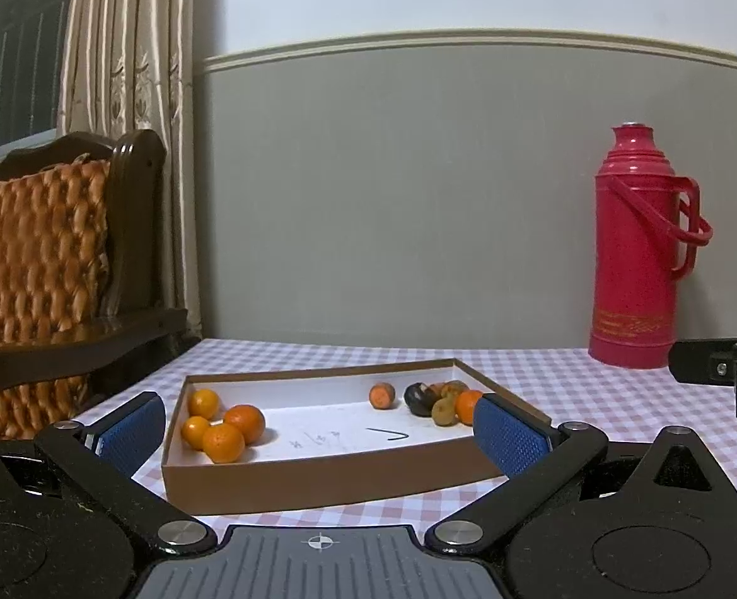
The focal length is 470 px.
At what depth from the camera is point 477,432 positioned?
14.4 centimetres

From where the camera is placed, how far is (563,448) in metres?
0.09

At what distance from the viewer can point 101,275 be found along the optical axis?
0.70 metres

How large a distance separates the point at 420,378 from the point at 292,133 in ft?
1.69

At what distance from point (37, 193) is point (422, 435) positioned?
0.81 m

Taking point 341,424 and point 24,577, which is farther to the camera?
point 341,424

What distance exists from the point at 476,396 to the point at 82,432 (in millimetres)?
448

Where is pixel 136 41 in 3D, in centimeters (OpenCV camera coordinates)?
(-46.4, -52.9, 77.3)

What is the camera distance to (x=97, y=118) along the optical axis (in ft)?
2.59

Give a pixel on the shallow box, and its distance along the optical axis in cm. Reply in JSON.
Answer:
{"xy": [328, 469], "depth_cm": 34.1}

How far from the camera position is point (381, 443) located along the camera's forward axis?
17.86 inches

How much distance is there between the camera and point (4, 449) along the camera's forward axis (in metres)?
0.07

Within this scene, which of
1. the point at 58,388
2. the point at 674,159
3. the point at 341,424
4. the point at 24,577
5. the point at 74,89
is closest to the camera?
the point at 24,577

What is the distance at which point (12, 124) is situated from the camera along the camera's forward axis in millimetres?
1165

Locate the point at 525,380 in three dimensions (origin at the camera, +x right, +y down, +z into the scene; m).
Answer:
(0.221, 0.113, 0.630)

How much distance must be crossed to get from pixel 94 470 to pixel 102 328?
2.134 feet

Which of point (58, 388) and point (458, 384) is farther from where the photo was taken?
point (58, 388)

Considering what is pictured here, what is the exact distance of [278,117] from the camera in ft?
2.71
